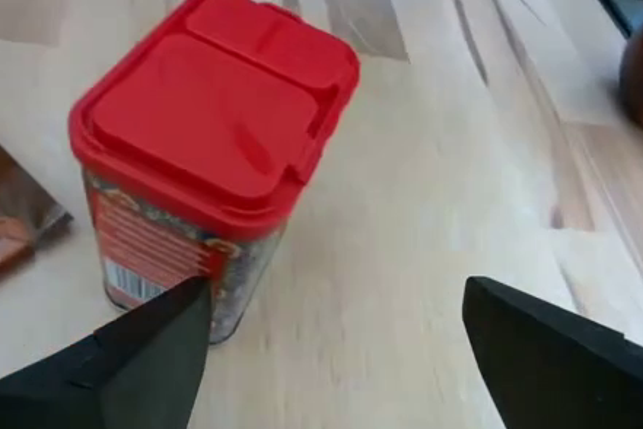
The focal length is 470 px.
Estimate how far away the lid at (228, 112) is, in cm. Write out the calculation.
Physical size ≈ 4.5 cm
Endpoints: (124, 60), (318, 157)
Apparent size = √((318 - 124)² + (157 - 60)²) = 217 px
Depth = focal length × physical size / apparent size = 470 × 4.5 / 217 = 9.7 cm
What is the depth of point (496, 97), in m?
0.262
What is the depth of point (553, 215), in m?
0.223
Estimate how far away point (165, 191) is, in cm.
8.9
